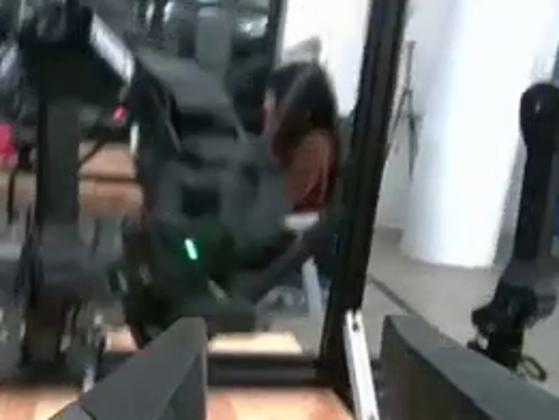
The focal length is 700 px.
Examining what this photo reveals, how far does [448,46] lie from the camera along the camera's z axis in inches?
166.54

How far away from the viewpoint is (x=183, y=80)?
0.571 metres

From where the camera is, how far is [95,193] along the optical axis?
1.894 m

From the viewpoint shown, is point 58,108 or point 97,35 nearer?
point 97,35

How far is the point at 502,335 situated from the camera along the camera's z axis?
94.5cm

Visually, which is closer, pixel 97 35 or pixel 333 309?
pixel 97 35

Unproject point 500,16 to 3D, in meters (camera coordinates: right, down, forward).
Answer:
(1.282, -1.131, 4.155)

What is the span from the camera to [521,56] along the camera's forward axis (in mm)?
4216

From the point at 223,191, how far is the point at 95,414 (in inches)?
17.74

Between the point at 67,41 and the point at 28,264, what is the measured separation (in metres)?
0.253

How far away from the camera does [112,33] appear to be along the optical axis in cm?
64.7

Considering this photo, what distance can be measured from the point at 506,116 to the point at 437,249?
0.912m

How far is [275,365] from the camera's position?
0.898 metres

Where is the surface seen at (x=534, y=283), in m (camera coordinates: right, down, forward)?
(0.322, 0.094, 0.898)

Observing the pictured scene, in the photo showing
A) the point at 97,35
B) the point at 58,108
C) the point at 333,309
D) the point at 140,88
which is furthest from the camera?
the point at 333,309

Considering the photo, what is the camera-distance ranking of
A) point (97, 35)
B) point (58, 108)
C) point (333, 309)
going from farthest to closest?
1. point (333, 309)
2. point (58, 108)
3. point (97, 35)

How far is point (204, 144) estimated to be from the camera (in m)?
0.540

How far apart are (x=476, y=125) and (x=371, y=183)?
11.985 feet

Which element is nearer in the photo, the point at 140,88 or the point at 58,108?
the point at 140,88

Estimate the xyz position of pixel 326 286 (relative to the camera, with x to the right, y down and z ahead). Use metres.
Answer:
(0.063, 0.105, 0.962)

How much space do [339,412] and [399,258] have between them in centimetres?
388.7

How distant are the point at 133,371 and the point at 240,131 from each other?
482 millimetres

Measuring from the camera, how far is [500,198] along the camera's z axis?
173.76 inches
